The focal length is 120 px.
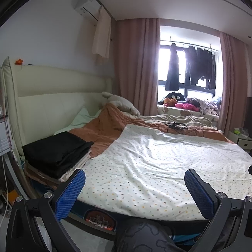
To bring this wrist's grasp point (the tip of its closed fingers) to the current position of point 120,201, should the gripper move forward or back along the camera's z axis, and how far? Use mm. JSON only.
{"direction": "forward", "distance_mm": 237}

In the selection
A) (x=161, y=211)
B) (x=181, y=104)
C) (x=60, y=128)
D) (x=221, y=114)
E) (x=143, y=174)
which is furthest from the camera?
(x=181, y=104)

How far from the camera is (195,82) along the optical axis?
191.4 cm

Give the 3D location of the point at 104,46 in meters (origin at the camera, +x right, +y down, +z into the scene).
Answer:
(-0.327, -1.142, 1.436)

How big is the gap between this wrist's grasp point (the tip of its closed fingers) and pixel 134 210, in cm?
32.0

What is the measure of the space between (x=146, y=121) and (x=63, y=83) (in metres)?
1.034

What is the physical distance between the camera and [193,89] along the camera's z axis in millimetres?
2429

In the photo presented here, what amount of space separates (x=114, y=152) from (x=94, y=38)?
1433 millimetres

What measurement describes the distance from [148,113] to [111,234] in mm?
1793

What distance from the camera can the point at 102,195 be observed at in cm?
39.1

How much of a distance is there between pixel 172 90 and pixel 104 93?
136.0 centimetres

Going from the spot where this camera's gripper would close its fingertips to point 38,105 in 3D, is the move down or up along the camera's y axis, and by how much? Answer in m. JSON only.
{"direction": "up", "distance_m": 0.217}

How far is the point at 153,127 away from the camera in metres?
1.192

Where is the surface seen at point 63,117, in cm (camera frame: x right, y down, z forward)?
(-58.9, -8.5, 102.2)

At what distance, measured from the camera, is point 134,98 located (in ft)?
6.429

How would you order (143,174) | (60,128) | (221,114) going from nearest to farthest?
(143,174) < (60,128) < (221,114)

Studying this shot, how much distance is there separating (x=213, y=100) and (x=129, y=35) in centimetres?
208.6

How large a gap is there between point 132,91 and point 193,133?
1246mm

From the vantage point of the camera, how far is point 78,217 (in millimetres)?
443

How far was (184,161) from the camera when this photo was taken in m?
0.664

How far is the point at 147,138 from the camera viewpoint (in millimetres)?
1033

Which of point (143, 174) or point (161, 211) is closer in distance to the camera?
point (161, 211)

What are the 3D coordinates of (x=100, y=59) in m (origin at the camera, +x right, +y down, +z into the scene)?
(-0.407, -1.039, 1.644)

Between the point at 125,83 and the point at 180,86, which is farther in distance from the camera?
the point at 180,86

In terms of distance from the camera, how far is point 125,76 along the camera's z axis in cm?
193.5

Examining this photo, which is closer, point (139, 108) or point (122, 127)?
point (122, 127)

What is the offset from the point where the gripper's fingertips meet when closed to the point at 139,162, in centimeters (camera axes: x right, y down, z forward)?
(6.5, 16.1, 51.5)
